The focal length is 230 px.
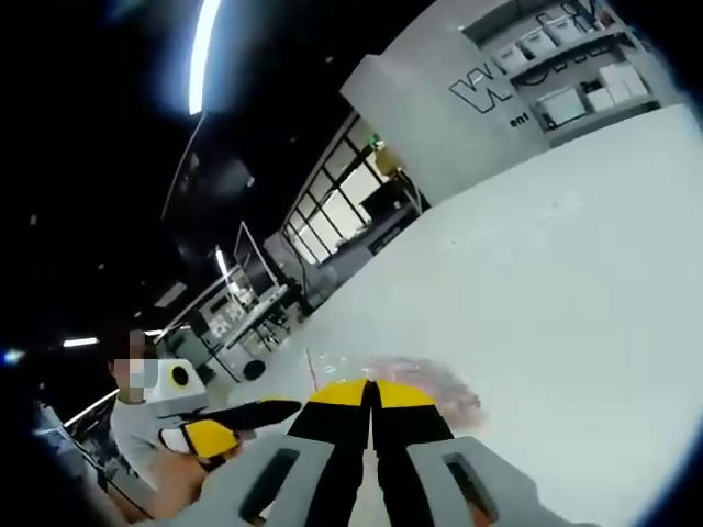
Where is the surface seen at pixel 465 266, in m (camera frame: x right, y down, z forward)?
(0.161, -0.010, 0.349)

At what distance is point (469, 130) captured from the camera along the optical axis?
2.00 meters

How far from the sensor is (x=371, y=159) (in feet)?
12.07

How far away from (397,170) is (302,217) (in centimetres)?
363.8

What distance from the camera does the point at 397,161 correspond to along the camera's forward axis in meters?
2.45

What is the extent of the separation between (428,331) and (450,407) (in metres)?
0.13

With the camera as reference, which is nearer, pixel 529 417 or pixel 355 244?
pixel 529 417

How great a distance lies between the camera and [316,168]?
4.45 meters

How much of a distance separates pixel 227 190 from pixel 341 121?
3.60 meters

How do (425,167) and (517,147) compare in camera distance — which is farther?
(425,167)

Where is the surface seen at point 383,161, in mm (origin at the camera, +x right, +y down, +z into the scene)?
(218, -1305, 2511)

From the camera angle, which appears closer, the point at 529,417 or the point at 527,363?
the point at 529,417

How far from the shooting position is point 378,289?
545mm

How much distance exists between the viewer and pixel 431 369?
0.21 m

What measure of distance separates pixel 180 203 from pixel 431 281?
0.98 metres

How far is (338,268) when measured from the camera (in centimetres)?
279.5

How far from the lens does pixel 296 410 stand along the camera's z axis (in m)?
0.22

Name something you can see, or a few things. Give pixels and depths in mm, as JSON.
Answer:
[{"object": "bag", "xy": [423, 379], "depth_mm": 201}]
